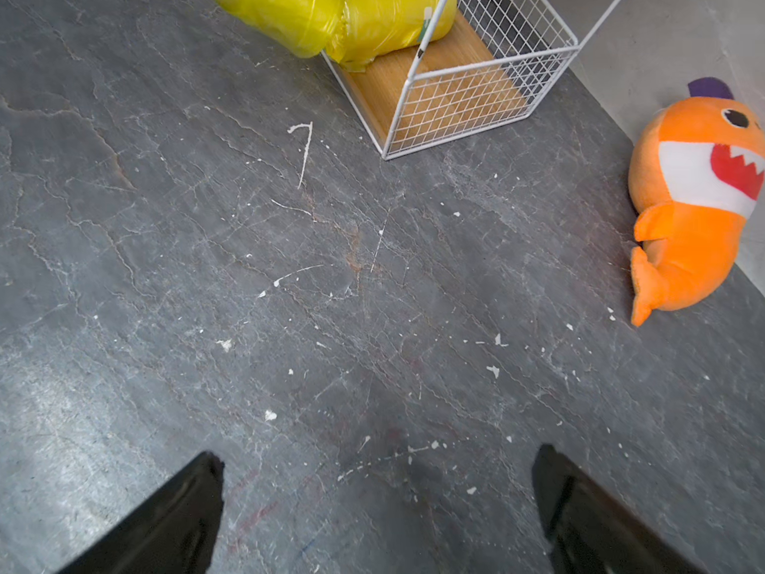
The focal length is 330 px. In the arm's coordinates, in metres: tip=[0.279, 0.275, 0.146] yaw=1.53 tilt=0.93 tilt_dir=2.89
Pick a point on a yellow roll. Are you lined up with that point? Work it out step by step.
Yellow roll: at (389, 10)
Going straight down, the gripper lands at: (330, 452)
Error right in the image ~ 0.017 m
Error up in the image ~ 0.327 m
Image right, in the arm's axes = (cos(yaw), sin(yaw)) = (cos(1.53), sin(1.53)) = (0.041, 0.999)
Image up, in the arm's axes = (-sin(yaw), cos(yaw)) = (-0.999, 0.041)
Move = error right * image right + error up * image up = 0.017 * (0.041, 0.999) + 0.327 * (-0.999, 0.041) = (-0.326, 0.030) m
New position = tip + move = (0.279, 0.275) + (-0.326, 0.030) = (-0.047, 0.305) m
Length of the move = sqrt((-0.326)**2 + 0.030**2) = 0.327 m
Lined up (within 0.02 m)? 0.327 >= 0.02, so no
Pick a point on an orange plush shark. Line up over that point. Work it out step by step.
Orange plush shark: at (701, 154)
Going straight down, the gripper lands at: (330, 452)
Error right in the image ~ 0.303 m
Error up in the image ~ 0.230 m
Image right, in the arm's axes = (cos(yaw), sin(yaw)) = (cos(1.53), sin(1.53)) = (0.041, 0.999)
Image up, in the arm's axes = (-sin(yaw), cos(yaw)) = (-0.999, 0.041)
Move = error right * image right + error up * image up = 0.303 * (0.041, 0.999) + 0.230 * (-0.999, 0.041) = (-0.217, 0.312) m
New position = tip + move = (0.279, 0.275) + (-0.217, 0.312) = (0.062, 0.587) m
Length of the move = sqrt((-0.217)**2 + 0.312**2) = 0.380 m
Lined up already (within 0.02 m)? 0.380 >= 0.02, so no
